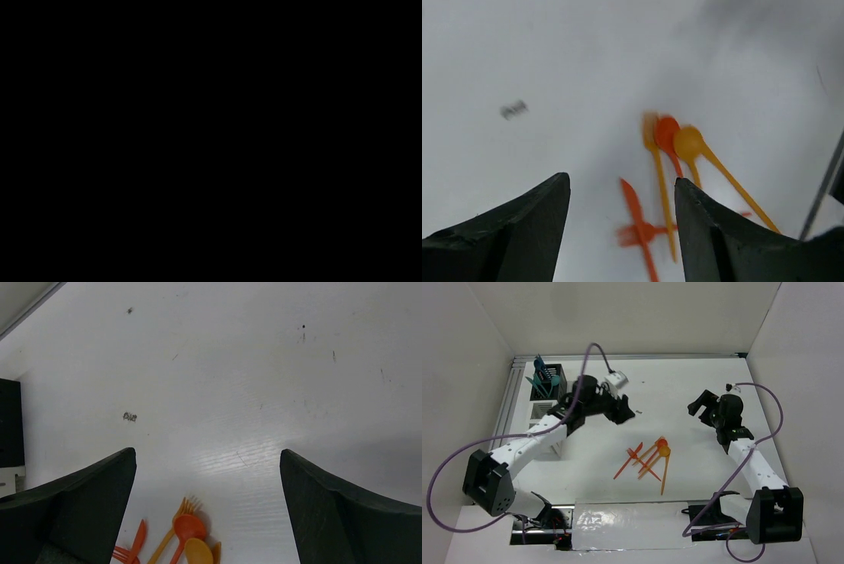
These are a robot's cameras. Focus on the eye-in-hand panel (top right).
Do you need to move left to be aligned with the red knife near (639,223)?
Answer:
No.
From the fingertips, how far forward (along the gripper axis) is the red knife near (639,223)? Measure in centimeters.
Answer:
7.2 cm more.
